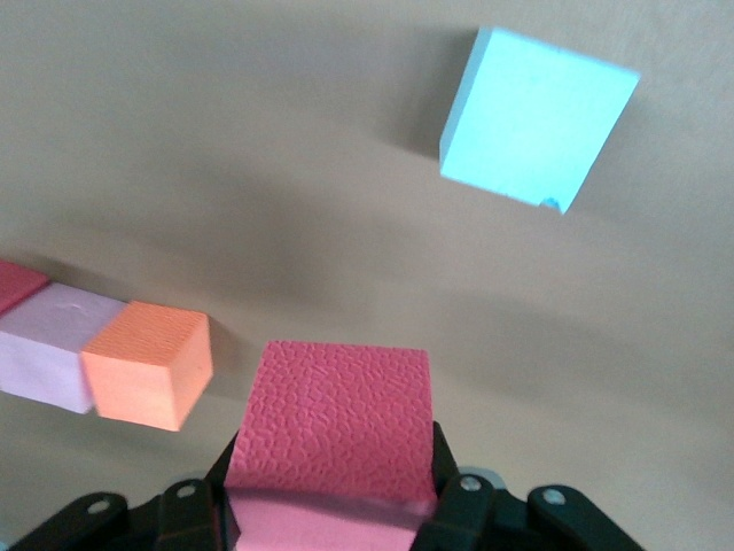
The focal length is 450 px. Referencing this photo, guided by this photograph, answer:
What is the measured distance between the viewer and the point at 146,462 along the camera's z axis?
1.442 ft

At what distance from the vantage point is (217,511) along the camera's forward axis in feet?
0.36

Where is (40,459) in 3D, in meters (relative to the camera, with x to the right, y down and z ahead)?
(-0.349, 0.193, 0.466)

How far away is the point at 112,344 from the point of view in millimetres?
296

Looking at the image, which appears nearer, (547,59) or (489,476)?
(547,59)

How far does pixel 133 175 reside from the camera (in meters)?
0.28

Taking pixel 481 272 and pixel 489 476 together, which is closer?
pixel 481 272

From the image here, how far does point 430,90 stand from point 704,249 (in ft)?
0.60

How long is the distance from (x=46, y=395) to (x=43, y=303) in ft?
0.21

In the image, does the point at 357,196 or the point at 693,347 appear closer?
the point at 357,196

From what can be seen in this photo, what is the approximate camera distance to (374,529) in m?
0.12

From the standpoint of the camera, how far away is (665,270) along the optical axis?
26.5cm

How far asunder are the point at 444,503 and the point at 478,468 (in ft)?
0.98

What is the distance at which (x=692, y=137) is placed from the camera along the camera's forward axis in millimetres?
228

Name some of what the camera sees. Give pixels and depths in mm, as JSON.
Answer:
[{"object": "light blue cube", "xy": [533, 121], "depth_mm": 178}, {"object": "held red cube", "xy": [333, 413], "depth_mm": 139}]

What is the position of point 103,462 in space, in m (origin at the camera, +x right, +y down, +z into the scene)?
(-0.273, 0.190, 0.452)

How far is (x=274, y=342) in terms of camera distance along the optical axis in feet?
0.55

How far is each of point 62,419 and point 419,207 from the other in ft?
1.33
